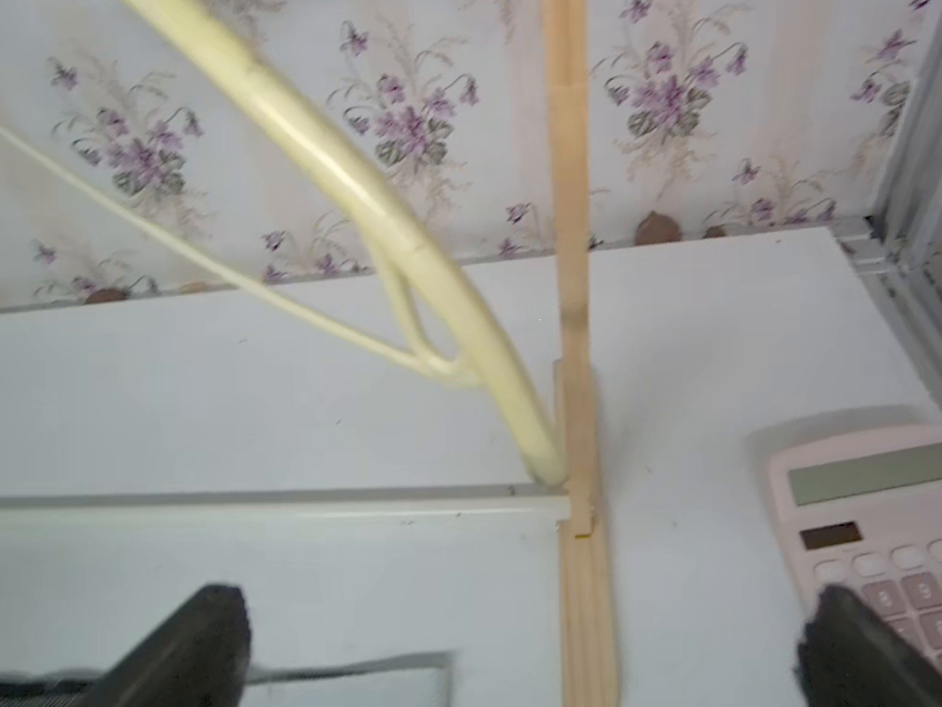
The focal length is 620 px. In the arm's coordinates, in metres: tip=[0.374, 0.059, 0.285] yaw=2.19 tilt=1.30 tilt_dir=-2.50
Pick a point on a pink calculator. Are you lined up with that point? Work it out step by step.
Pink calculator: pixel (889, 523)
Spot straight below the gripper: below the picture
Gap right in the picture ≈ 0.186 m
Gap up in the picture ≈ 0.132 m
Picture right, in the arm's axes = (cos(yaw), sin(yaw)) = (cos(2.19), sin(2.19)) = (-0.580, 0.814)
Picture up, in the arm's axes = (-sin(yaw), cos(yaw)) = (-0.814, -0.580)
Move = gap right · picture right + gap up · picture up = 0.186 · (-0.580, 0.814) + 0.132 · (-0.814, -0.580) = (-0.215, 0.075) m
Target = tip + move = (0.374, 0.059) + (-0.215, 0.075) = (0.159, 0.134) m
Distance to move = √((-0.215)² + 0.075²) = 0.228 m
Lined up (within 0.02 m)? 0.228 ≥ 0.02, so no
